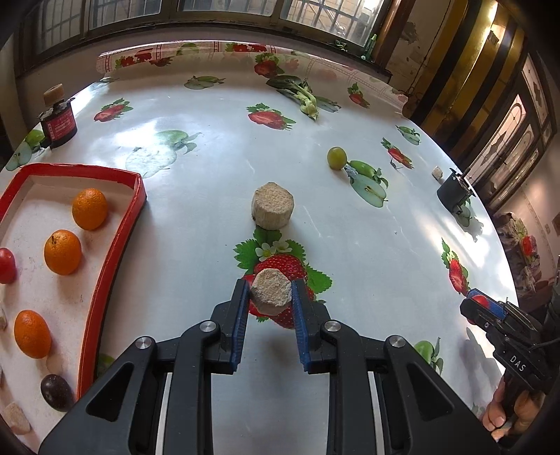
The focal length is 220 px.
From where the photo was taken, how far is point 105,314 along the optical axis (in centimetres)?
11.2

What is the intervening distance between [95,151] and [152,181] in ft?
0.387

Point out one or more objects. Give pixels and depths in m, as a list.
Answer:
- pale beige chunk (271, 292): 0.109 m
- fruit-print tablecloth (210, 168): 0.212 m
- red tray (119, 233): 0.120 m
- green fruit (337, 158): 0.245 m

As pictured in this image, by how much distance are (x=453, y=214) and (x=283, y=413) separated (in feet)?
1.405

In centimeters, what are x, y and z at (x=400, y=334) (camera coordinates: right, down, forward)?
(12.1, 9.6, 15.3)

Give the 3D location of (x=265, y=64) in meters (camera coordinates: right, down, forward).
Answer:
(-0.010, -0.404, 0.416)

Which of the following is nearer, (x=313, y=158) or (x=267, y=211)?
(x=267, y=211)

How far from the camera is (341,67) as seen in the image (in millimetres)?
431

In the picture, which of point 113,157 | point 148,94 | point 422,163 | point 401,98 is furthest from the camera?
point 401,98

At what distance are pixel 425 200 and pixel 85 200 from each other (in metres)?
0.442

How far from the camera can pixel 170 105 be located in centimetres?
27.7

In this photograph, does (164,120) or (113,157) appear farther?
(164,120)

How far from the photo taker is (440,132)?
913 millimetres

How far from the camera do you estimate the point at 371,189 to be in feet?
0.849

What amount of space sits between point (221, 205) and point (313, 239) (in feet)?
0.287

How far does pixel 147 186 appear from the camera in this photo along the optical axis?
181 mm

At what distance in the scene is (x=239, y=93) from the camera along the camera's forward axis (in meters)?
0.346

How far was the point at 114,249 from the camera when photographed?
0.381 ft
